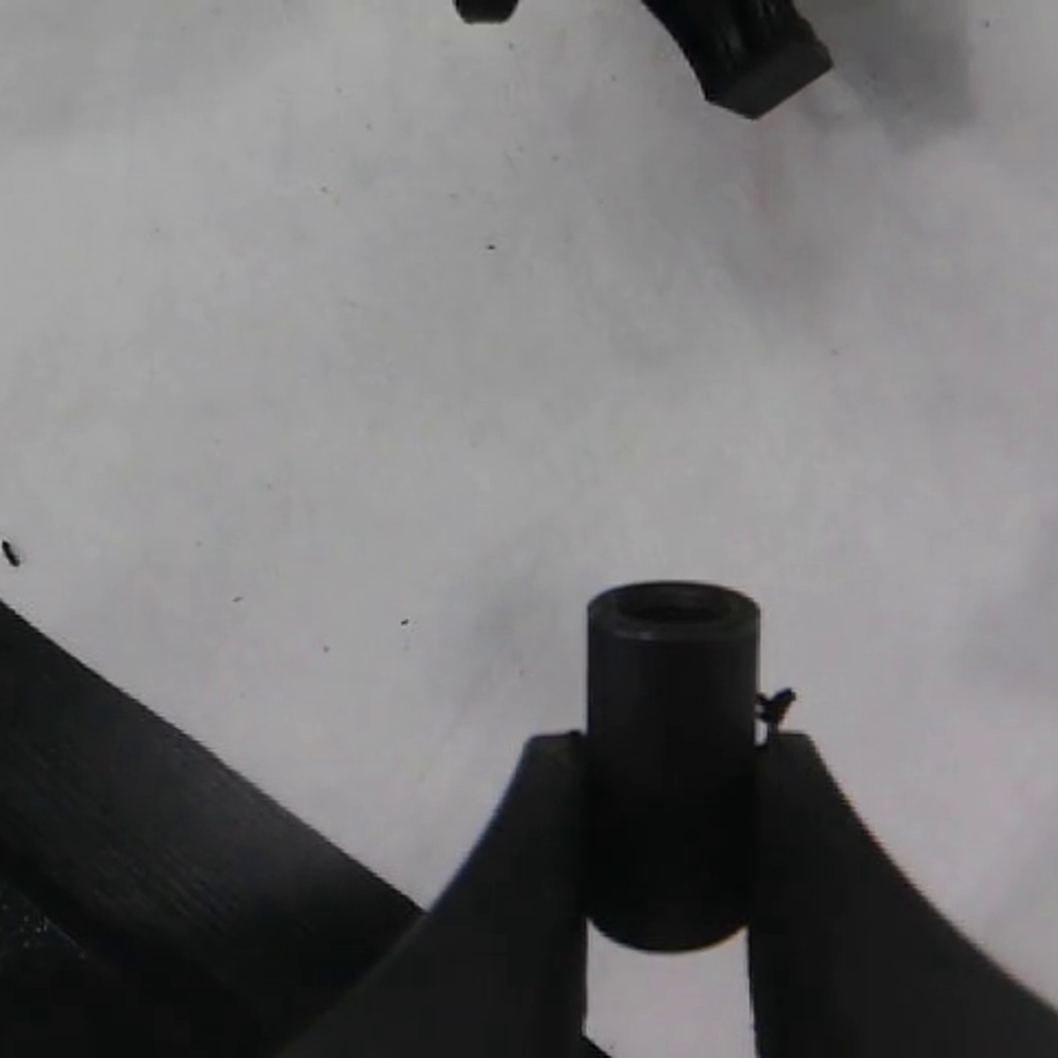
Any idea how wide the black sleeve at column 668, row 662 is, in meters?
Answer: 0.017 m
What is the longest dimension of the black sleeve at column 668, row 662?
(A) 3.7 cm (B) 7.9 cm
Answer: A
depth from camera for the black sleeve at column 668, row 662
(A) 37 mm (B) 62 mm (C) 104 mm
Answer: C
